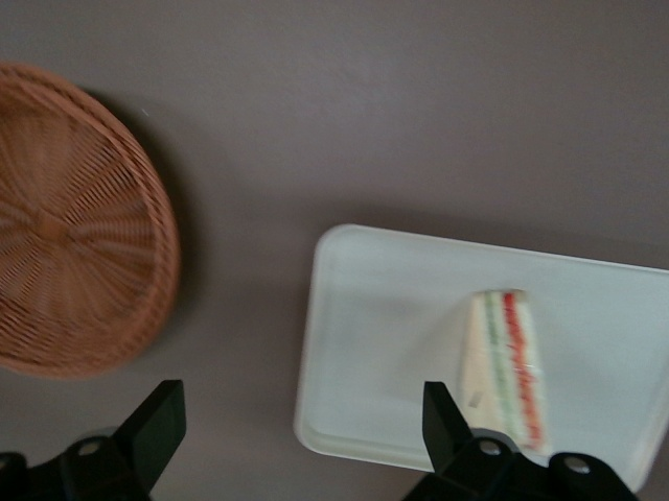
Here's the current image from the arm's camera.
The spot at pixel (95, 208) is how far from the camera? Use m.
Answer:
0.395 meters
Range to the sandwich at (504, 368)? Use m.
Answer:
0.349 meters
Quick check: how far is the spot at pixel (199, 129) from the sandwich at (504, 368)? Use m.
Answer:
0.350 meters
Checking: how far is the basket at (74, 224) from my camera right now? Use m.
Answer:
0.402 meters
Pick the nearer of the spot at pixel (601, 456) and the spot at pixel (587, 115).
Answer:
the spot at pixel (587, 115)
